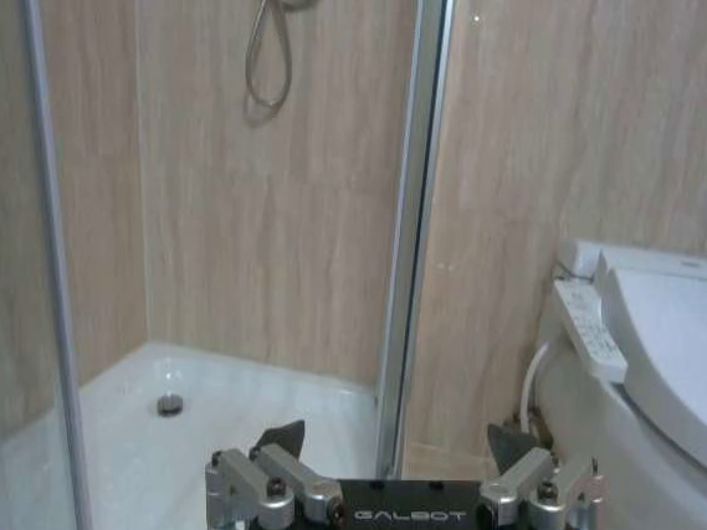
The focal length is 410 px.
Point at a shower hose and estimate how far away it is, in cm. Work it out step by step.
Pixel: (276, 103)
Edges: (249, 43), (291, 54)
Span in the image = √((291 - 249)² + (54 - 43)²) = 43 px
Actual span ≈ 12.1 cm
Distance from the camera = focal length · actual span / span in the image = 410 · 12.1 / 43 = 115.4 cm
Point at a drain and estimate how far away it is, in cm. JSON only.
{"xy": [170, 402], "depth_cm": 117.9}
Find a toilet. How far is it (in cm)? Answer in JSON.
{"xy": [651, 377], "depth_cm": 70.9}
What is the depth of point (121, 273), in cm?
119.8
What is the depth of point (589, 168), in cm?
113.8
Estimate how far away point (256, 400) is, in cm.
124.8
